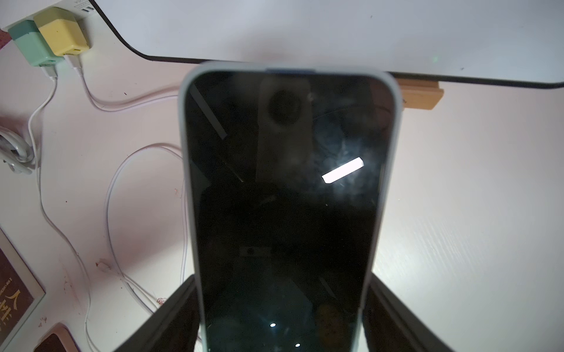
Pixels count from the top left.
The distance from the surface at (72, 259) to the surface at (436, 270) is 52 cm.
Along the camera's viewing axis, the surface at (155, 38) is 20 cm out.
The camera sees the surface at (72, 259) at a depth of 32 cm.
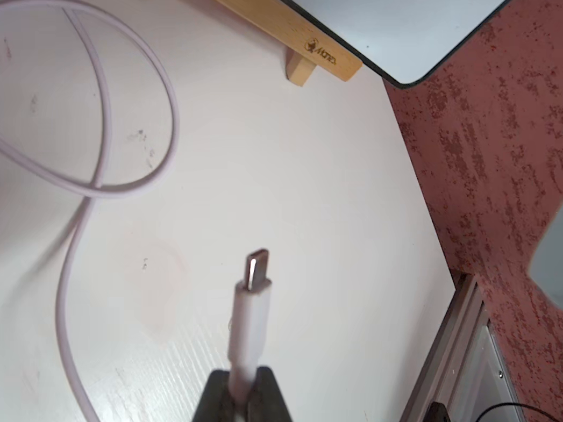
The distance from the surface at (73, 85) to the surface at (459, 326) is 52 cm.
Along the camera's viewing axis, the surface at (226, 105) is 27 cm out.
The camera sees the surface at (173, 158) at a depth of 23 cm.
